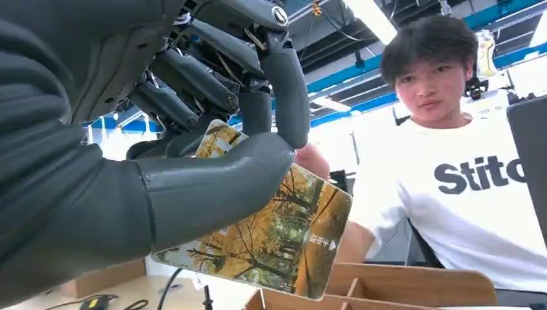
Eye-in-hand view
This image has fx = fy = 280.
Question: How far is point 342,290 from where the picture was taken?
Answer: 24.7cm

